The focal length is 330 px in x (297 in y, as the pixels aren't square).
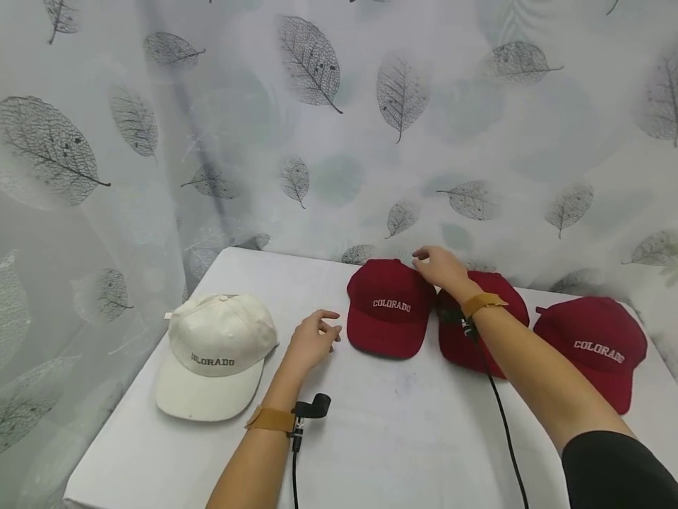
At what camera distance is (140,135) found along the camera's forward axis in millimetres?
499

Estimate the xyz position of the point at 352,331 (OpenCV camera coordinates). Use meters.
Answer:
(0.028, 0.180, 0.703)

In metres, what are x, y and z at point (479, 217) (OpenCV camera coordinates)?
(0.308, -0.090, 0.741)

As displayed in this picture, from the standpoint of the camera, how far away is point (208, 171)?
2.417 feet

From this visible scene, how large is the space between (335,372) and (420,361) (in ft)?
0.561

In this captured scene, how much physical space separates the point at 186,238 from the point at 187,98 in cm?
34.1

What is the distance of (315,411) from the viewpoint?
51.2cm

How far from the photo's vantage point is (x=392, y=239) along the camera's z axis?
82.6 cm

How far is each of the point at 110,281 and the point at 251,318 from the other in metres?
0.223

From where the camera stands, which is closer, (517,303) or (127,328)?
(127,328)

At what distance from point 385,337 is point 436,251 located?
22.0 centimetres

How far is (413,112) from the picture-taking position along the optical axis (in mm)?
592

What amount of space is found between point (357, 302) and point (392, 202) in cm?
25.8

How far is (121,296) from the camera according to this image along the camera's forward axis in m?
0.525

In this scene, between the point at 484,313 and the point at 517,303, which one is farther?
the point at 517,303

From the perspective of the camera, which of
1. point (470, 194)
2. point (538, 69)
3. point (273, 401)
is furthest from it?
point (470, 194)

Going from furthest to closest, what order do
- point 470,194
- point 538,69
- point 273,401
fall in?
point 470,194, point 538,69, point 273,401

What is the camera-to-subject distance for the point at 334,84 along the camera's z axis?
0.600 metres

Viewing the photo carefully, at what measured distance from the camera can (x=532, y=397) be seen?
426 mm

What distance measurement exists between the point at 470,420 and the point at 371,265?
14.62 inches

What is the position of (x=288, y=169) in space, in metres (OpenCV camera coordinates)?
(-0.110, -0.205, 0.723)

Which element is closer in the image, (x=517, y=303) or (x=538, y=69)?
(x=538, y=69)

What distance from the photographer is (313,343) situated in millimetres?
547
